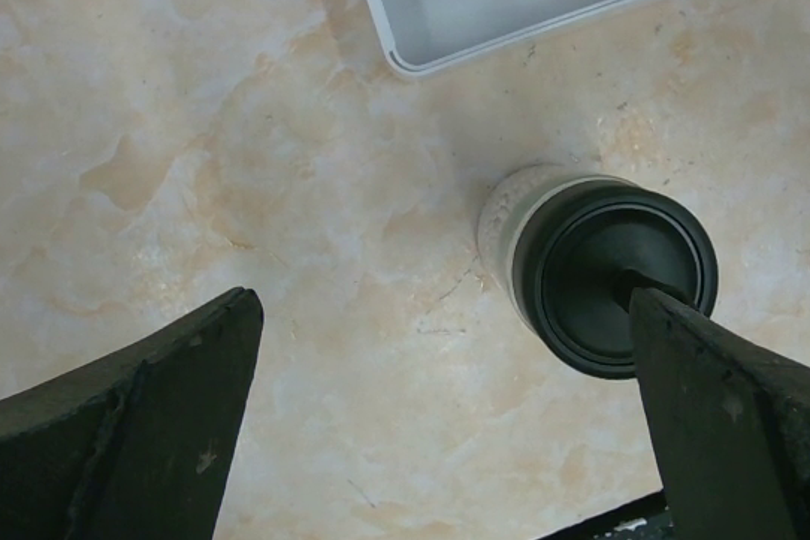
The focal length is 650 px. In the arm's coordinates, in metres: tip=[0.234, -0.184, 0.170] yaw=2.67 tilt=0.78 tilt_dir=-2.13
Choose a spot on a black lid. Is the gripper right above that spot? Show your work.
Black lid: at (610, 234)
Going straight down, the gripper lands at: (414, 232)
Gap right in the picture ≈ 0.055 m
Gap up in the picture ≈ 0.010 m
Picture right, in the arm's axes = (cos(yaw), sin(yaw)) = (cos(2.67), sin(2.67)) = (-0.891, 0.454)
Picture up, in the arm's axes = (-sin(yaw), cos(yaw)) = (-0.454, -0.891)
Move = gap right · picture right + gap up · picture up = 0.055 · (-0.891, 0.454) + 0.010 · (-0.454, -0.891) = (-0.054, 0.016) m
Goal = tip + move = (0.234, -0.184) + (-0.054, 0.016) = (0.180, -0.168) m
Distance to move = √((-0.054)² + 0.016²) = 0.056 m
Lined up (within 0.02 m)? 0.056 ≥ 0.02, so no
